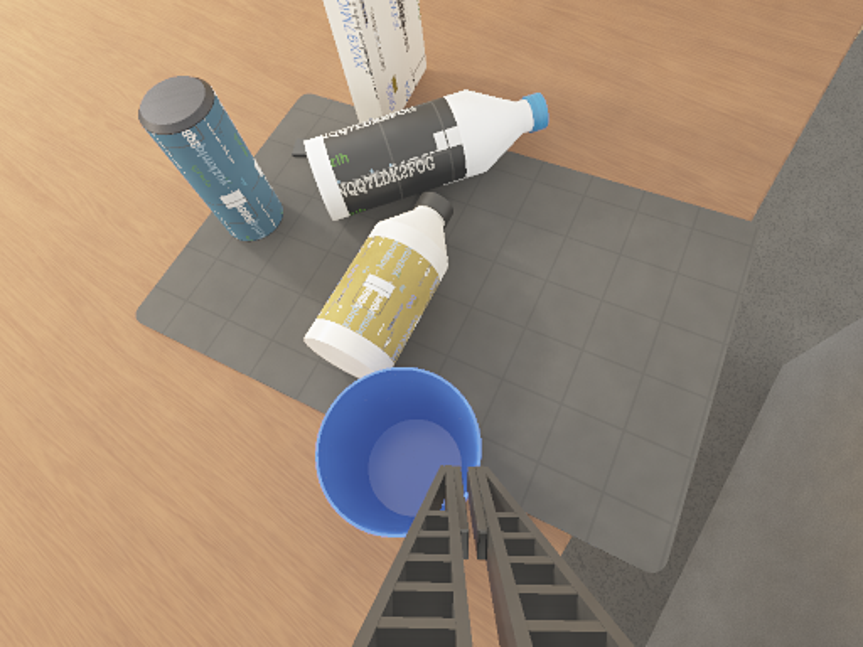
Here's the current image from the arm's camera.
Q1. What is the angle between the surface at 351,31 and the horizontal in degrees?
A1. 90

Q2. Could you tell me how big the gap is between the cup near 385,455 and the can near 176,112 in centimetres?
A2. 19

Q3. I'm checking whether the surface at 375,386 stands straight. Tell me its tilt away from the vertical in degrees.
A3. 4

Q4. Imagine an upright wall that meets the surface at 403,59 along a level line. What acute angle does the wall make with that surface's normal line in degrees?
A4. 90

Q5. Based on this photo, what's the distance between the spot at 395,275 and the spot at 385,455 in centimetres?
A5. 13

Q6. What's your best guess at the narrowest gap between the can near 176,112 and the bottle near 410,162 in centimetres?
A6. 4

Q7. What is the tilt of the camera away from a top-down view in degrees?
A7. 25

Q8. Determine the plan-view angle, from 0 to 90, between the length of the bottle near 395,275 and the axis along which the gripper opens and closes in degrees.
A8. 64

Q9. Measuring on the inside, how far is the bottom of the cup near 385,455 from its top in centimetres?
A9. 7

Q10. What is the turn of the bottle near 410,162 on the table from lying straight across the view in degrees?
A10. 18

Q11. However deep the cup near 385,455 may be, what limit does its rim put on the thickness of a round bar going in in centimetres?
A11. 9

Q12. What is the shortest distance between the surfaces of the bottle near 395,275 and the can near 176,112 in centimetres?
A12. 10

